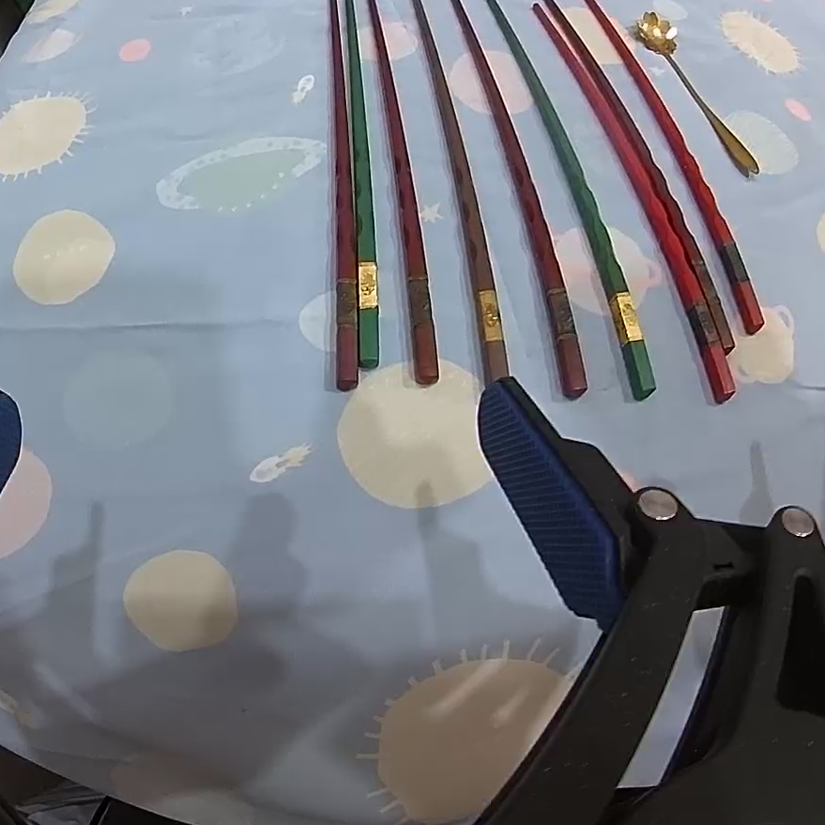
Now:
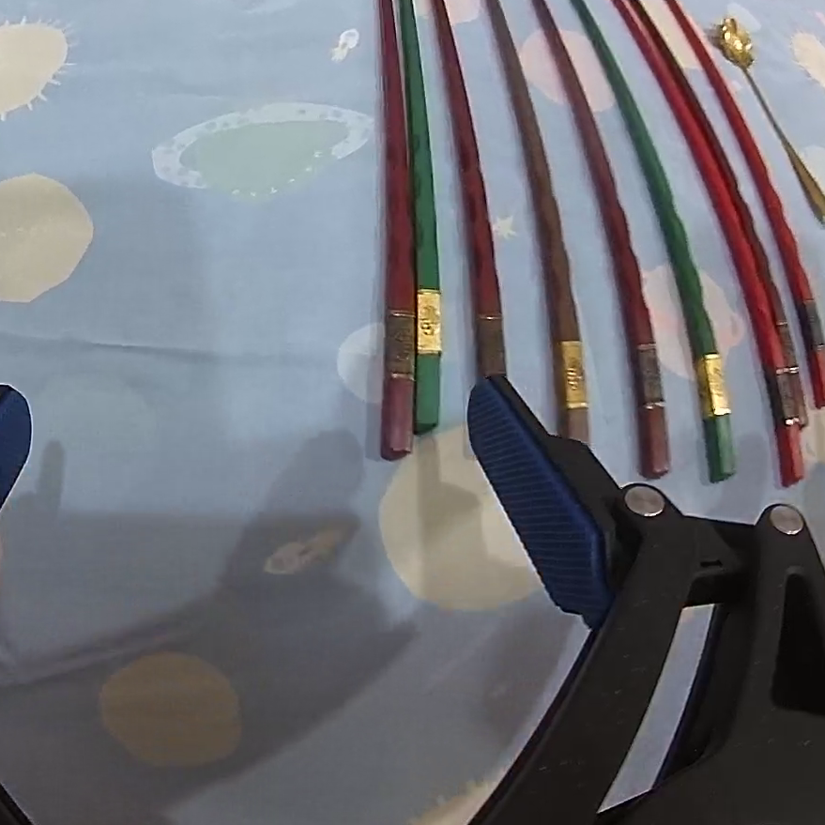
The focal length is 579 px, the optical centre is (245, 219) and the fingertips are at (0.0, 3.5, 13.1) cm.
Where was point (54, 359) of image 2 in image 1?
[91, 341]
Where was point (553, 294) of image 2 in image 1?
[472, 258]
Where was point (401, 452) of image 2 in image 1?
[351, 384]
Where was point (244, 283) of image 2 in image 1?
[230, 272]
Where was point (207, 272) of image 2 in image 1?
[202, 267]
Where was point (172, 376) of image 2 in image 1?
[179, 343]
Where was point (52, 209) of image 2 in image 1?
[82, 234]
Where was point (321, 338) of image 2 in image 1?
[289, 306]
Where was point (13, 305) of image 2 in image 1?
[57, 306]
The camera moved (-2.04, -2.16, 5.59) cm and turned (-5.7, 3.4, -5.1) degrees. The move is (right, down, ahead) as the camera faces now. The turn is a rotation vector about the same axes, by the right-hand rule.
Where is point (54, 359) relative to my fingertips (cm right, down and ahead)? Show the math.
Same point in image 1: (91, 341)
Lens distortion: small
Without the rotation = (91, 341) rotated by (5.7, -3.4, 5.1) degrees = (48, 268)
Parallax in y = 268 − 359 = -91 px
Pixels from centre = 268 − 219 = 49 px
Depth = (focal length × move down − pixels from centre × move ahead) ÷ parallax = (579 × (-2.16) − 49 × 5.59) ÷ (-91) = (-1250.64 − 273.91) ÷ (-91) = -1524.55 ÷ (-91) = 16.8 cm
Right of the camera ≈ -5.9 cm
Down from the camera ≈ 4.3 cm
From the fingertips = (right, down, depth) − fingertips = (-5.9, 4.3, 16.8) − (0.0, 3.5, 13.1) = (-5.9, 0.8, 3.7) cm
Between the fingers? no
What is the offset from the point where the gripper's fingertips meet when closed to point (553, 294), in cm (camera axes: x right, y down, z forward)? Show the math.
Same point in image 1: (472, 258)
Lens distortion: too large to triangulate
Depth by eye ≈ 15.6 cm
Right of the camera ≈ 9.3 cm
Down from the camera ≈ 2.3 cm
From the fingertips = (right, down, depth) − fingertips = (9.3, 2.3, 15.6) − (0.0, 3.5, 13.1) = (9.3, -1.2, 2.5) cm
Between the fingers? no
